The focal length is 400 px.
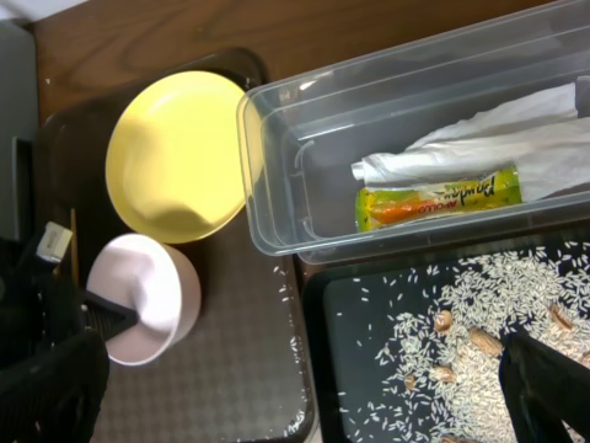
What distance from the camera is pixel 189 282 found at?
392 mm

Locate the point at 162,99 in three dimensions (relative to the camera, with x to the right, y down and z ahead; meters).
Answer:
(-0.149, -0.138, 0.450)

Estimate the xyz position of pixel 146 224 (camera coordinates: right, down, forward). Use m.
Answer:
(-0.161, 0.003, 0.435)

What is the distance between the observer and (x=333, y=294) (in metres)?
0.373

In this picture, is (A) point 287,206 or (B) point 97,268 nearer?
(A) point 287,206

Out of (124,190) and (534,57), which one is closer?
(534,57)

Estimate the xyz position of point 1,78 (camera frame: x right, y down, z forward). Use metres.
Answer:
(-0.347, -0.170, 0.470)

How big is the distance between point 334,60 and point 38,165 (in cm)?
37.4

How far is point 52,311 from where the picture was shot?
0.325m

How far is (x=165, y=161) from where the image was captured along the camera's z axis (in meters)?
0.444

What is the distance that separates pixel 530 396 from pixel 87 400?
0.096 m

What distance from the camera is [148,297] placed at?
423 millimetres

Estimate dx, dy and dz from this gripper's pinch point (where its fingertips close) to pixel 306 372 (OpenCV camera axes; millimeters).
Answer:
(10, 105, 273)

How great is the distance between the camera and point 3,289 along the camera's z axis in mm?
316

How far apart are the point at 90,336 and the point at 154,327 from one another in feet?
1.147

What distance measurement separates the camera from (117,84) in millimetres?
479

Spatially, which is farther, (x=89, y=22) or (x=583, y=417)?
(x=89, y=22)

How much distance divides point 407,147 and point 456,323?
0.157 m

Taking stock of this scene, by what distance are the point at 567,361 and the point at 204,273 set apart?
1.202 feet

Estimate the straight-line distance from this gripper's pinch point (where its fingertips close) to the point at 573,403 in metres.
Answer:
0.055

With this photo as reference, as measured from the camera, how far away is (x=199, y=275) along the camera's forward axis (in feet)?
1.357

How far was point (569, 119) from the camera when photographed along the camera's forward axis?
328 mm

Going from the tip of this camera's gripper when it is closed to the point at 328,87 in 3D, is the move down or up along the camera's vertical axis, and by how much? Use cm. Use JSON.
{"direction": "up", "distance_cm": 14.3}

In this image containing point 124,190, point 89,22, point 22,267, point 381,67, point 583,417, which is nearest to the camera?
point 583,417

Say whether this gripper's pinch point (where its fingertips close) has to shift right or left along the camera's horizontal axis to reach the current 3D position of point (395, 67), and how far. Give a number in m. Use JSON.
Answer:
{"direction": "right", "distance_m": 0.078}

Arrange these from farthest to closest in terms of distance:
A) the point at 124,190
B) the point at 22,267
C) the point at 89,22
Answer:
the point at 89,22
the point at 124,190
the point at 22,267

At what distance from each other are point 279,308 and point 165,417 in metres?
0.164
